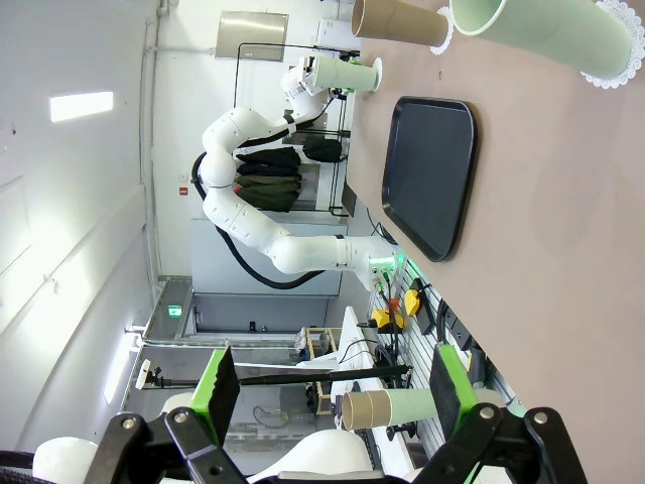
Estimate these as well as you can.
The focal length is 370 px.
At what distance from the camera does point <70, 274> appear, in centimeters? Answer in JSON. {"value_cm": 223.4}
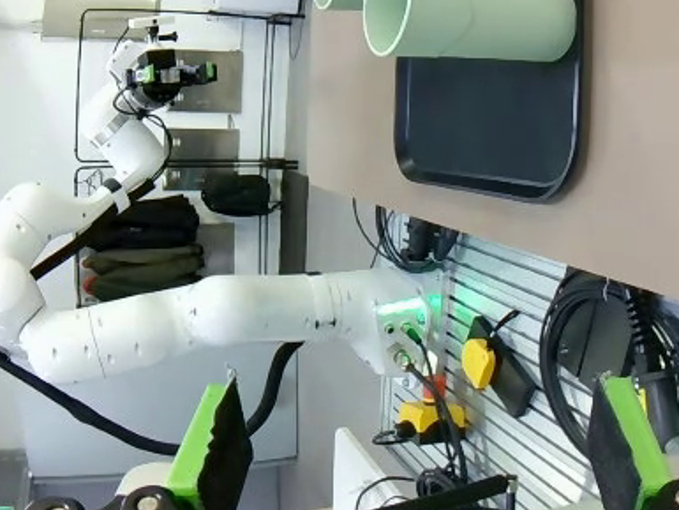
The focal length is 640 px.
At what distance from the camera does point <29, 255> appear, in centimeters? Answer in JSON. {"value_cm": 92.5}
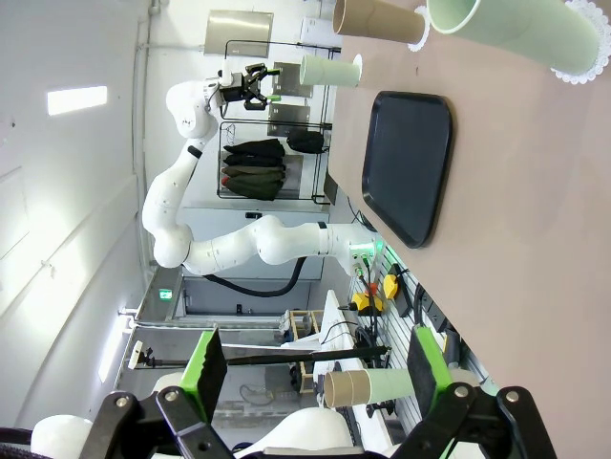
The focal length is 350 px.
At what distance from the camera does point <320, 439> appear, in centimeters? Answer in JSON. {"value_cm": 39.6}
